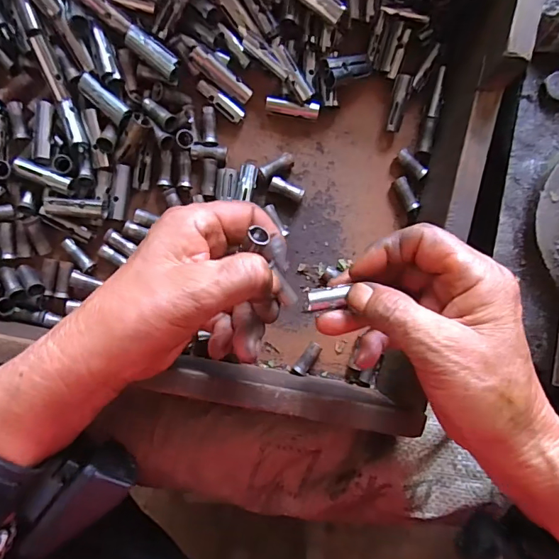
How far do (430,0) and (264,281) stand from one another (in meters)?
0.251

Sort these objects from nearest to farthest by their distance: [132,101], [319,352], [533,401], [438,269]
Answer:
[533,401], [438,269], [132,101], [319,352]

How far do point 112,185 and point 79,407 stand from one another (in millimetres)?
152

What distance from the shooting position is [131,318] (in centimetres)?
20.1

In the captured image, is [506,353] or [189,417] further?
[189,417]

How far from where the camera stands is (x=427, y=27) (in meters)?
0.322

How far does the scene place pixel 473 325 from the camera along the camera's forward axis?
208mm

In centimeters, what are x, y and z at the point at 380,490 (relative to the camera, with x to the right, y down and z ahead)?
(7.0, 14.7, 30.9)

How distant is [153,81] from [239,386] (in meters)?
0.206

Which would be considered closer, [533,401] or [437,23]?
[533,401]

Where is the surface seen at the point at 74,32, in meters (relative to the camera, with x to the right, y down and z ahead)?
(-0.127, -0.153, 0.287)

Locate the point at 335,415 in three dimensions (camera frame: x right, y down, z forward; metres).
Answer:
(0.035, 0.084, 0.278)

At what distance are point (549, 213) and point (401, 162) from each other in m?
0.102

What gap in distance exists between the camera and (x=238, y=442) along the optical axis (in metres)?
0.324

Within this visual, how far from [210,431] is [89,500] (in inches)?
3.99

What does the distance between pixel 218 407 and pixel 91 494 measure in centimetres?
10.8

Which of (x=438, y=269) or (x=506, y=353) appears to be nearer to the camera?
(x=506, y=353)

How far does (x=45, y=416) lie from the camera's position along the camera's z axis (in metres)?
0.212

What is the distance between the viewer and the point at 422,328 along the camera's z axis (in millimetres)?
207

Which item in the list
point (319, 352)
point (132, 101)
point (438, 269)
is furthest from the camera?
point (319, 352)

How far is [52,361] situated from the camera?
204mm

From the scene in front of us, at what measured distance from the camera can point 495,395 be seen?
19.4cm

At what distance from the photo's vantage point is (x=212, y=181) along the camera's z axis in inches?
12.26
